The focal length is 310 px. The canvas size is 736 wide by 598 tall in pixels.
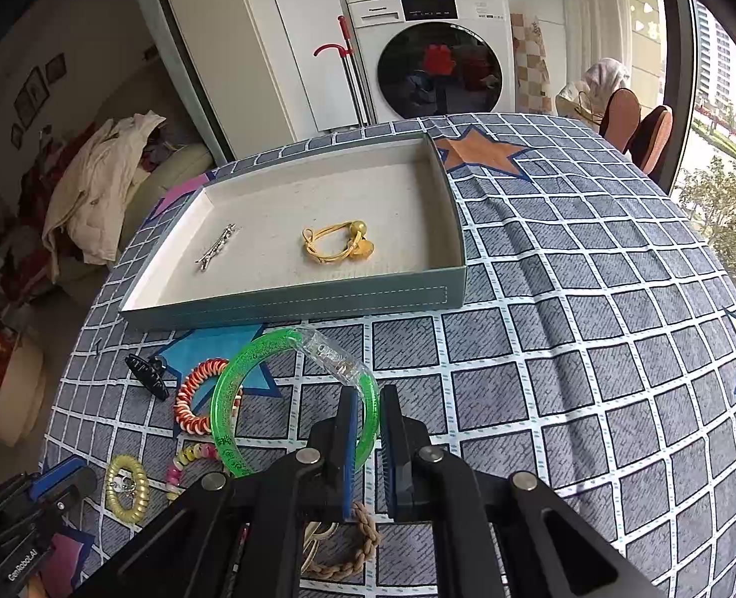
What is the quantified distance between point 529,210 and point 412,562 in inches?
10.59

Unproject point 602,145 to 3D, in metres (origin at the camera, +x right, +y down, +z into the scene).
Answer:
(0.335, -0.228, 0.303)

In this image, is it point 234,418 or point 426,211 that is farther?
point 426,211

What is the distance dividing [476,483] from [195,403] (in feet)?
0.619

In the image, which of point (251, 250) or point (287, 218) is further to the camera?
point (287, 218)

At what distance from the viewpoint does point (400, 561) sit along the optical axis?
10.2 centimetres

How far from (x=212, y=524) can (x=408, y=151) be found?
0.343 meters

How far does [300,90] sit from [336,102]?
6.63 inches

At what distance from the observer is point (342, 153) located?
1.033ft

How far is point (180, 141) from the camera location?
0.990m

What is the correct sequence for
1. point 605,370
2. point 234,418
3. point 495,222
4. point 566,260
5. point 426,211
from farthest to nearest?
point 426,211
point 495,222
point 566,260
point 234,418
point 605,370

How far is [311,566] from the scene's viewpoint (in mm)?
103

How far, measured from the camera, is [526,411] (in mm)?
136

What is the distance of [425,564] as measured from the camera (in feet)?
0.323

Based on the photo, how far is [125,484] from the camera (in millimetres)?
142

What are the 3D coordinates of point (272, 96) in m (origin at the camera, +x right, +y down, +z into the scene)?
(-0.314, -0.684, 0.833)

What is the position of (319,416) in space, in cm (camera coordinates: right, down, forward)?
(-2.7, 6.5, 16.0)

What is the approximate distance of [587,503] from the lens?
0.314 feet

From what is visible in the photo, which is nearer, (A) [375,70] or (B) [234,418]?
(B) [234,418]

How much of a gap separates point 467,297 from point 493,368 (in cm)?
5.3

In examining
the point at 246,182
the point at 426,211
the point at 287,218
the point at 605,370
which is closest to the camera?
the point at 605,370

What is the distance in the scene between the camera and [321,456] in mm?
73

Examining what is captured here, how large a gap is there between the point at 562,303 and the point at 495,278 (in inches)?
1.95
